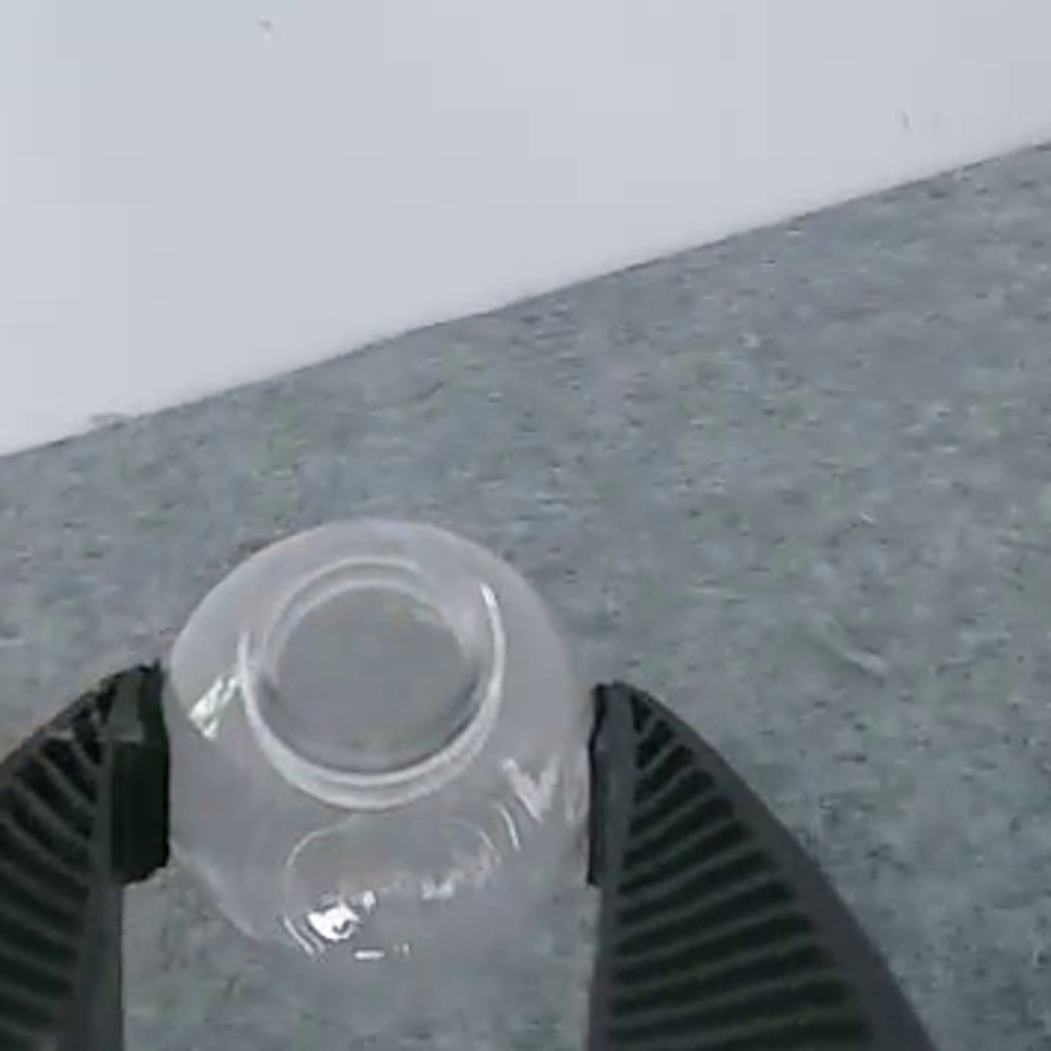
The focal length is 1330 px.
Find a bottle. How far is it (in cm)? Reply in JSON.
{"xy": [377, 709], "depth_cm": 12.4}
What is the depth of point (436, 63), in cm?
47.8
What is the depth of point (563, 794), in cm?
12.4
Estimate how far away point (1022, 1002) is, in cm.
27.8
